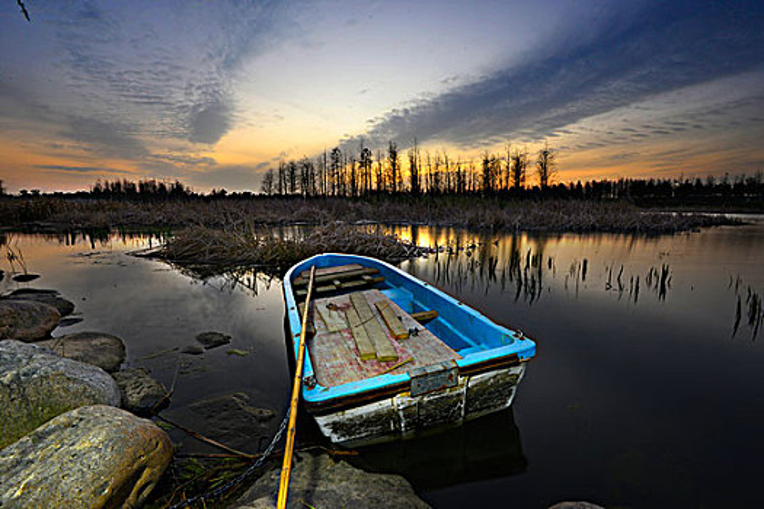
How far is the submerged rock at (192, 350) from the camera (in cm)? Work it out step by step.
Edge pixels: (181, 349), (204, 351)
Actual size ≈ 34.3 cm
Size in the image = √((204 − 181)² + (351 − 349)²) = 23 px
Focal length ≈ 330 px
Depth = focal length × actual size / size in the image = 330 × 34.3 / 23 = 492.1 cm
